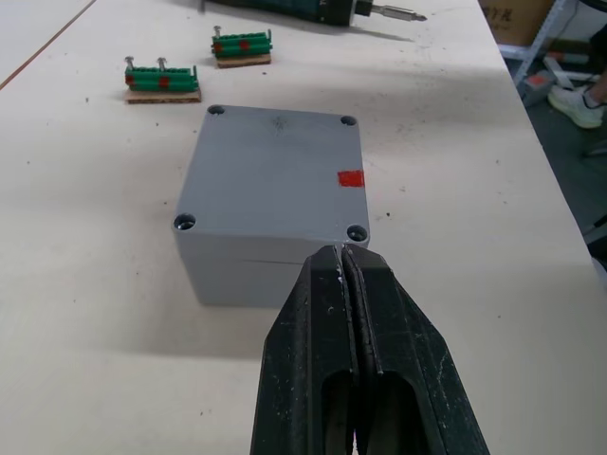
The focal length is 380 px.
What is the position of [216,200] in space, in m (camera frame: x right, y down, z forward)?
(-0.032, -0.009, 0.136)

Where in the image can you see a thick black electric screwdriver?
(323, 9)

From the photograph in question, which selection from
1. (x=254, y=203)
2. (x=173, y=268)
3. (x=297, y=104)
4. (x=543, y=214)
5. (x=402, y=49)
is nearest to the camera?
(x=254, y=203)

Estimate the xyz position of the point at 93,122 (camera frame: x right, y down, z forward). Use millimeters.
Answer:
(-137, -67, 242)

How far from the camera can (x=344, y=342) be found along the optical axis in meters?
0.063

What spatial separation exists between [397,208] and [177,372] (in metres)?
0.144

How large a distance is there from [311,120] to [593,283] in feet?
0.577

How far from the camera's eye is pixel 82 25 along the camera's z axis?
318 mm

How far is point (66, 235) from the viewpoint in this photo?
18.8 centimetres

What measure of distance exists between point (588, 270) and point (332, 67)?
233mm

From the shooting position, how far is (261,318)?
0.559 ft

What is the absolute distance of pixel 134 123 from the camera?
0.244m

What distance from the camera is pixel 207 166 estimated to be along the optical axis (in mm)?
147

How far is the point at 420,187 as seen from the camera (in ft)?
0.761

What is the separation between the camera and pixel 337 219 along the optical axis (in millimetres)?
136

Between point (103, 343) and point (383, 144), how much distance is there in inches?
7.87

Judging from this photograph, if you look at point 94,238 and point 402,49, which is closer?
point 94,238

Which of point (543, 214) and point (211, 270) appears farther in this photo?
point (543, 214)
